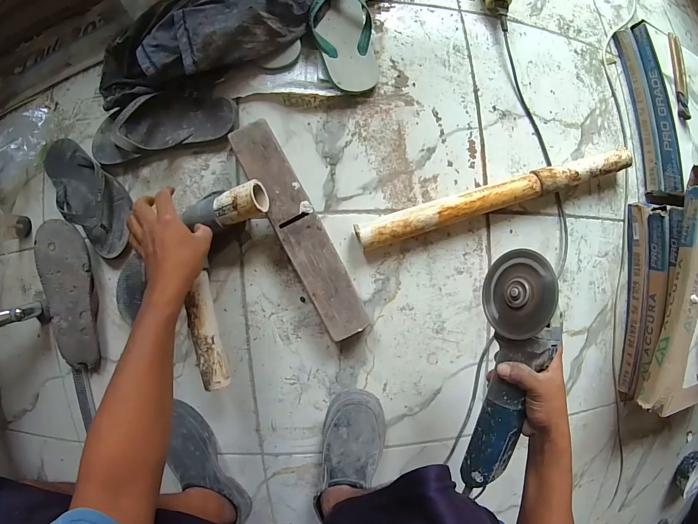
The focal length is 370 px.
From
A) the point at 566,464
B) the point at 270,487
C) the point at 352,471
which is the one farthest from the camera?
the point at 270,487

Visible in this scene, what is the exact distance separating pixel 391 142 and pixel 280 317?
326mm

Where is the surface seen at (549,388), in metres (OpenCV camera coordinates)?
(0.223, 0.132, 0.347)

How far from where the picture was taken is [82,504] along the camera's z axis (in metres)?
0.208

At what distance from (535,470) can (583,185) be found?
0.523m

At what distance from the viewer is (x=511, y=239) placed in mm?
594

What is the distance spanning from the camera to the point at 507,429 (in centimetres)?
36.3

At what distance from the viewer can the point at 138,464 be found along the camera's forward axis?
9.74 inches

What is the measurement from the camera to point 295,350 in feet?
1.864

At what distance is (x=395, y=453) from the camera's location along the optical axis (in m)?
0.595

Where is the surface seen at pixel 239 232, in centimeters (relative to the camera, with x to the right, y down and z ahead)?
(-16.8, -4.8, 55.1)

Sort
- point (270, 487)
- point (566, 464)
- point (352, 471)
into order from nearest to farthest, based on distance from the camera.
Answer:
point (566, 464)
point (352, 471)
point (270, 487)

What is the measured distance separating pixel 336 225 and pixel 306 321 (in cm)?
15.5

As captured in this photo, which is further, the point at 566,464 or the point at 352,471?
the point at 352,471

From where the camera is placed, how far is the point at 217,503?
47.2cm

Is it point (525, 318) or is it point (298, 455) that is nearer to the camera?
point (525, 318)

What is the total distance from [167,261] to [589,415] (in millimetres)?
841

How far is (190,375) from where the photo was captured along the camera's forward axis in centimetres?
55.5

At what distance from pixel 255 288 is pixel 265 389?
167 millimetres

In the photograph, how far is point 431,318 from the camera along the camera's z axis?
1.918 feet

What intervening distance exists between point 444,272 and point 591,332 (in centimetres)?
35.7

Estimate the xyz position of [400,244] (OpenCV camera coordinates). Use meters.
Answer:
(0.080, -0.027, 0.577)

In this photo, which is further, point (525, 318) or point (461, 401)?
point (461, 401)
